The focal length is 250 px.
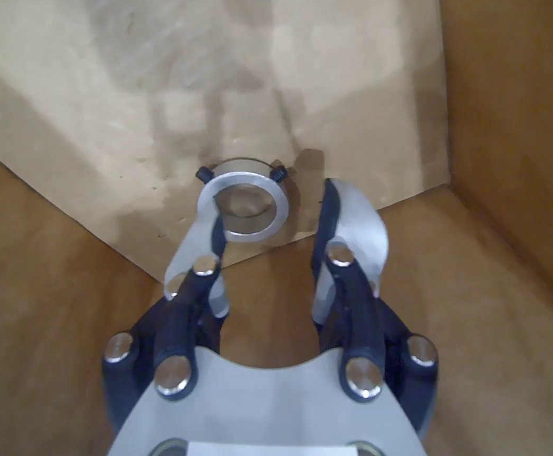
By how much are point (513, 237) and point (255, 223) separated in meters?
0.131

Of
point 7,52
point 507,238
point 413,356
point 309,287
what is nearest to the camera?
point 413,356

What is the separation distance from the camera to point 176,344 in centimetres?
6.6

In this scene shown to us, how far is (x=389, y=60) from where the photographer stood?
100 mm

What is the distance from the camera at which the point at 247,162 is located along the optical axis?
5.04 inches

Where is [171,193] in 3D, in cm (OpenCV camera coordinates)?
(-6.1, -2.0, 14.2)

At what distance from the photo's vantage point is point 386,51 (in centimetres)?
9.7

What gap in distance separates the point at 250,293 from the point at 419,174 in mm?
131

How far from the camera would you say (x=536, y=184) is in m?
0.084

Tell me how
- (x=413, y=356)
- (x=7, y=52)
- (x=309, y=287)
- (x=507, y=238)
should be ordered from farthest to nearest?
(x=309, y=287)
(x=507, y=238)
(x=7, y=52)
(x=413, y=356)

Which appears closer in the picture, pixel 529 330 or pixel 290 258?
pixel 529 330

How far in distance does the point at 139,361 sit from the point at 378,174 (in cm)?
13.8

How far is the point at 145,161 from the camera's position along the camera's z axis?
0.416 feet

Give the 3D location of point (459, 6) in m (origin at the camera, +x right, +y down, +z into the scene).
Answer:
(0.068, -0.081, 0.077)

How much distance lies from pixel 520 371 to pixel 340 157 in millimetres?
119

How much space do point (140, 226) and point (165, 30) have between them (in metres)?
0.113

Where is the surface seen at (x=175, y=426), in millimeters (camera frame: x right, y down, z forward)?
(-21, 41, 53)

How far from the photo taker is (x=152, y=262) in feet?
0.604

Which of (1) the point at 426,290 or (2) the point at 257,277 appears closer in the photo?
(1) the point at 426,290

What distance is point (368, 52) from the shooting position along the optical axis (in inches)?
3.81

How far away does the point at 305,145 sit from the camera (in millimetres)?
126

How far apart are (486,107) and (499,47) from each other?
25 millimetres

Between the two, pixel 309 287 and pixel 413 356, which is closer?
pixel 413 356
